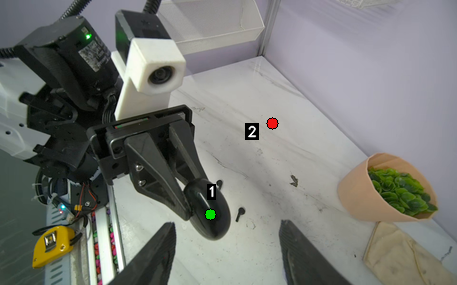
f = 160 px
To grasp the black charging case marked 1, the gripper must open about 1.2 inches.
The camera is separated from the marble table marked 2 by 21.9 inches.
